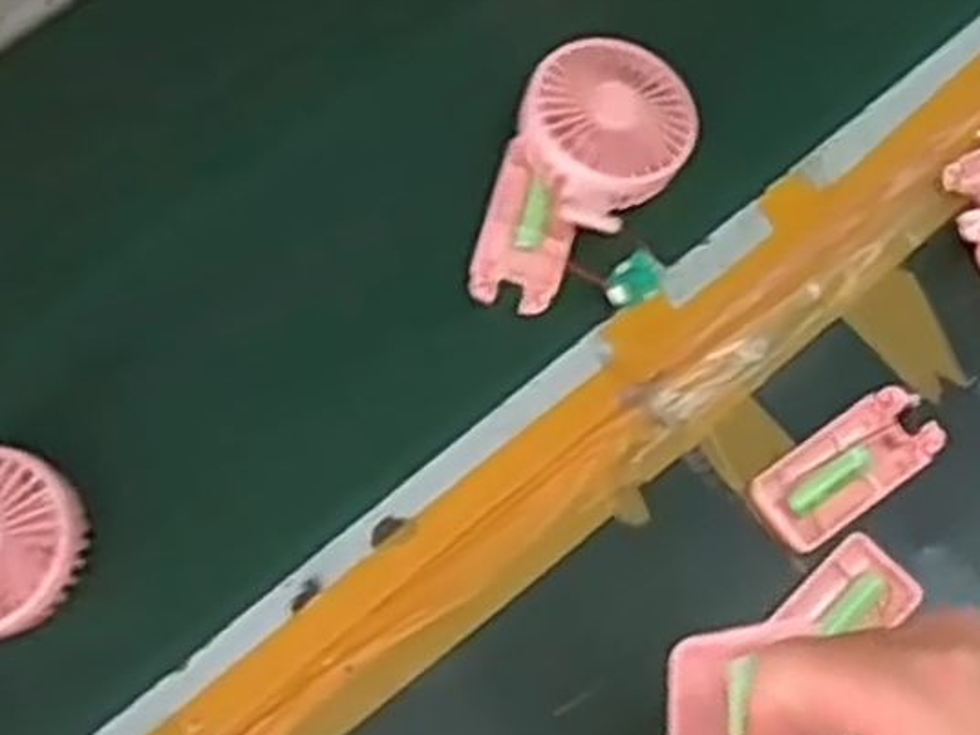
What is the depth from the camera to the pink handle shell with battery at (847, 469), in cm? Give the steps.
Edges: (760, 518), (921, 398)
Physical span across the view: about 10.2 cm
Apparent span = sqrt((921 - 760)^2 + (518 - 398)^2) = 201 px
Focal length: about 1260 px
Distance = focal length * physical span / apparent span = 1260 * 10.2 / 201 = 63.9 cm
